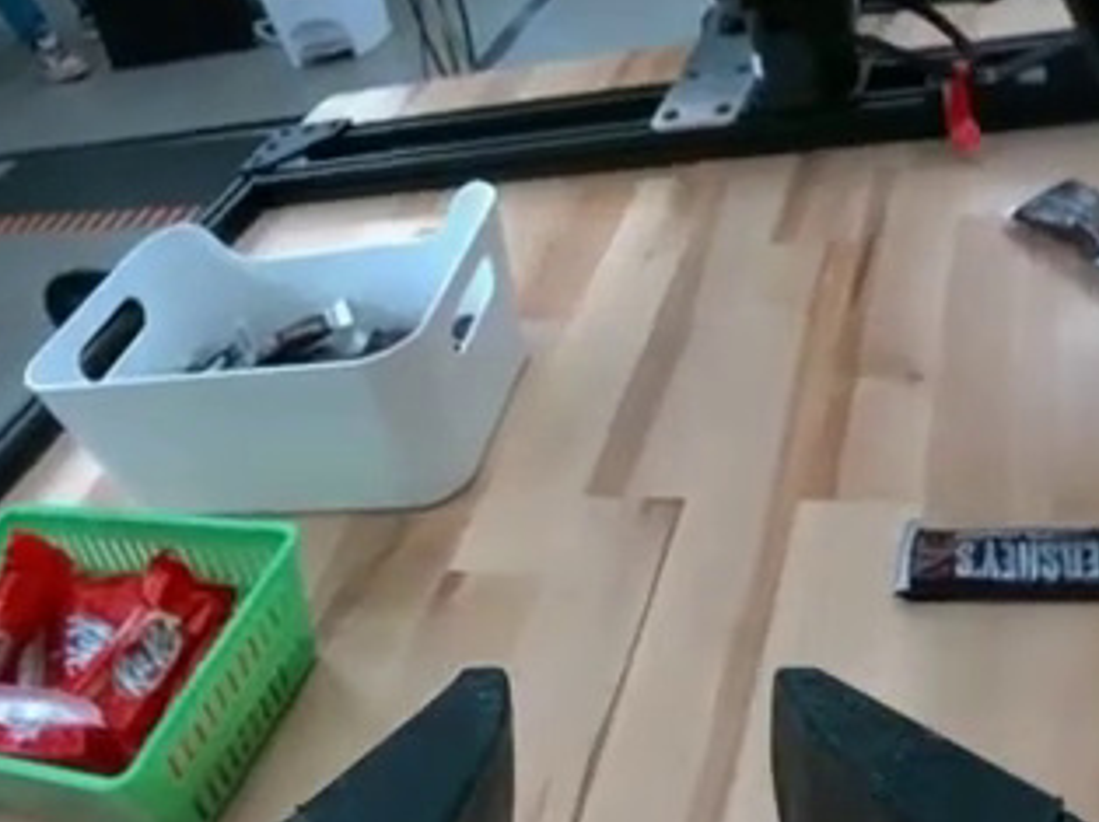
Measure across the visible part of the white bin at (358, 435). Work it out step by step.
Real span: about 20.3 cm
Edge pixels: (47, 404), (518, 334)
Apparent span = sqrt((518 - 47)^2 + (404 - 334)^2) = 476 px
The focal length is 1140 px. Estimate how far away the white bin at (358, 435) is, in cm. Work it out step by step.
Depth = focal length * real span / apparent span = 1140 * 20.3 / 476 = 48.6 cm
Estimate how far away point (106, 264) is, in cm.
312.1
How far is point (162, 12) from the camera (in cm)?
443.1
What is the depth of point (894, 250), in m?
0.53
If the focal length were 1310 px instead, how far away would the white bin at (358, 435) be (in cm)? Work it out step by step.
Depth = focal length * real span / apparent span = 1310 * 20.3 / 476 = 55.9 cm
